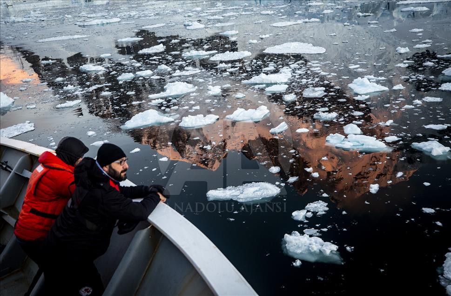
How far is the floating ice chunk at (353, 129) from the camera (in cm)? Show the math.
Endpoints: (343, 129), (360, 129)
Physical size ~ 27.2 cm
Apparent size = 360 - 343 = 17 px
Focal length ~ 340 px
Depth = focal length * physical size / apparent size = 340 * 27.2 / 17 = 544.0 cm
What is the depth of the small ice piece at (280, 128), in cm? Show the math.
Endpoints: (270, 133), (286, 123)
Physical size ~ 31.2 cm
Apparent size = sqrt((286 - 270)**2 + (133 - 123)**2) = 19 px
Depth = focal length * physical size / apparent size = 340 * 31.2 / 19 = 558.3 cm
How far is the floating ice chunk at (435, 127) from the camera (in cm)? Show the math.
Endpoints: (423, 126), (447, 126)
Physical size ~ 36.7 cm
Apparent size = 447 - 423 = 24 px
Depth = focal length * physical size / apparent size = 340 * 36.7 / 24 = 519.9 cm
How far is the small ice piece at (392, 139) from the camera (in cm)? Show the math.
Endpoints: (385, 141), (400, 138)
Physical size ~ 22.9 cm
Apparent size = sqrt((400 - 385)**2 + (141 - 138)**2) = 15 px
Depth = focal length * physical size / apparent size = 340 * 22.9 / 15 = 519.1 cm
